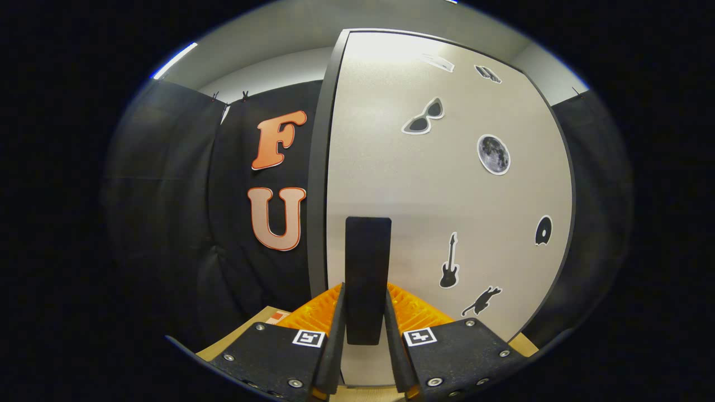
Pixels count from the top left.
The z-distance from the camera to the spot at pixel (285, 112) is 0.690 m.
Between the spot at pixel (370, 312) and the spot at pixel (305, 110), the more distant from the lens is the spot at pixel (305, 110).
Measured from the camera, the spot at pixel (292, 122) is 0.683 m away.
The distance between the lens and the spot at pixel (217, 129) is 0.730 m.
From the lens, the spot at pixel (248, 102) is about 0.729 m away.
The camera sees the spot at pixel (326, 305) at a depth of 0.101 m.
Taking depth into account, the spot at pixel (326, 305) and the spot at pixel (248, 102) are 1.183 m apart.
